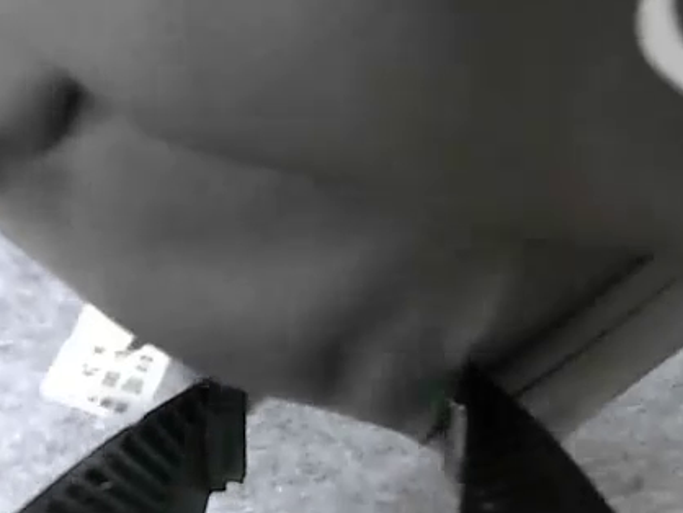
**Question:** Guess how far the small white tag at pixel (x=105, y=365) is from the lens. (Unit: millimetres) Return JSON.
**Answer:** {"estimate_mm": 115}

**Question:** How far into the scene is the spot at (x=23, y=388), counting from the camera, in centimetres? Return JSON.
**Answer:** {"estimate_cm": 11.5}

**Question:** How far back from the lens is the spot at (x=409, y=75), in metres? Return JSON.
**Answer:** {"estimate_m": 0.089}

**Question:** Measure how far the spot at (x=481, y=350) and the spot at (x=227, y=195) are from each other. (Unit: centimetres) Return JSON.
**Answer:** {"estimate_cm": 4.8}

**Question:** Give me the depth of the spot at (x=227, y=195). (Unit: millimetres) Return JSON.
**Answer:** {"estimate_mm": 100}

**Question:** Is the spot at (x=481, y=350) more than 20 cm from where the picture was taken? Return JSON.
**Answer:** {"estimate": false}

